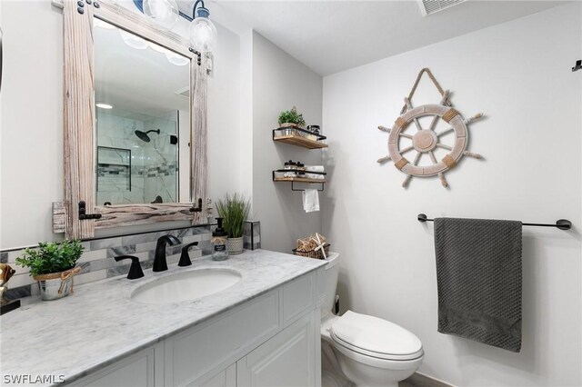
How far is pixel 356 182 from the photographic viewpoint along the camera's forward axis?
6.84 feet

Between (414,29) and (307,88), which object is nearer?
(414,29)

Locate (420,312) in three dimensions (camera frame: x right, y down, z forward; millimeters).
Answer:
(905, 828, 1798)

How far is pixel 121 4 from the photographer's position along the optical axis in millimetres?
1122

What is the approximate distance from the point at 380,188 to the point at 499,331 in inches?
42.6

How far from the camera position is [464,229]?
61.7 inches

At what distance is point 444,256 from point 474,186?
48cm

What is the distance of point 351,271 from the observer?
210cm

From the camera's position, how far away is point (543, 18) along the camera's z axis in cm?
144

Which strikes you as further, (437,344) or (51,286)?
(437,344)

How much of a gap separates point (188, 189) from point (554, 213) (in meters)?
2.00

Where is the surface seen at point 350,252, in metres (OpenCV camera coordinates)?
(0.49, 0.48, 2.11)

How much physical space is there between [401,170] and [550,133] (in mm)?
790

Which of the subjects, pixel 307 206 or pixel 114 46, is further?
pixel 307 206

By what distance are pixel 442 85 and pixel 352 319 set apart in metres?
1.66

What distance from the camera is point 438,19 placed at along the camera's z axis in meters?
1.51

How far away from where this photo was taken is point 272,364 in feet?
3.29

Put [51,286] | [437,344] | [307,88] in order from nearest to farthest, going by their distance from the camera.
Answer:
[51,286], [437,344], [307,88]

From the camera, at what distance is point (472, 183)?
64.6 inches

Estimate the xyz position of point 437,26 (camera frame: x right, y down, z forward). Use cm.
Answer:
(90, -102, 158)

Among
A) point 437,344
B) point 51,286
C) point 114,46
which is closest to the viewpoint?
point 51,286

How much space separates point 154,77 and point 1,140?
641mm

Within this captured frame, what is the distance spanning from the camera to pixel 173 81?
1.34 metres
